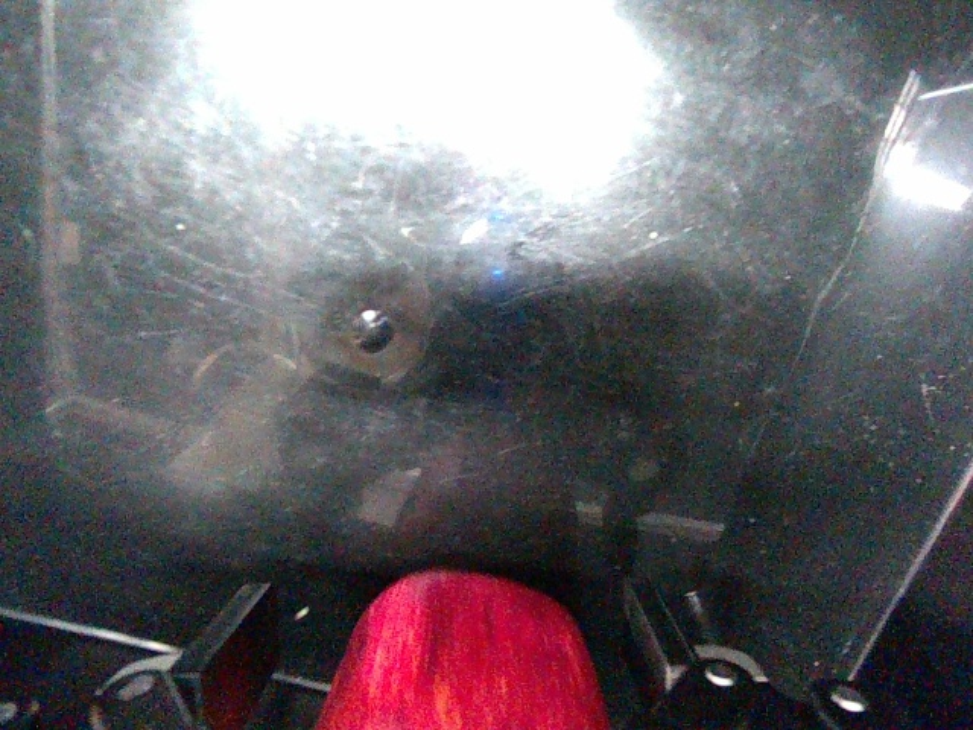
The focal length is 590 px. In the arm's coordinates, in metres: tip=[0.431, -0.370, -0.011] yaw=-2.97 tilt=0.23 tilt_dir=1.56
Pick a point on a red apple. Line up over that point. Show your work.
Red apple: pixel (456, 662)
Going straight down, the gripper lands at: (454, 594)
Error right in the picture ≈ 0.005 m
Error up in the picture ≈ 0.015 m (as if seen from straight overhead; perspective puts the point's pixel below the landing spot)
Picture right, in the arm's axes = (cos(yaw), sin(yaw)) = (cos(-2.97), sin(-2.97)) = (-0.985, -0.171)
Picture up, in the arm's axes = (-sin(yaw), cos(yaw)) = (0.171, -0.985)
Move = error right × picture right + error up × picture up = 0.005 × (-0.985, -0.171) + 0.015 × (0.171, -0.985) = (-0.002, -0.016) m
Goal = tip + move = (0.431, -0.370) + (-0.002, -0.016) = (0.429, -0.386) m
Distance to move = √((-0.002)² + (-0.016)²) = 0.016 m
Lined up already (within 0.02 m)? 0.016 < 0.02, so yes
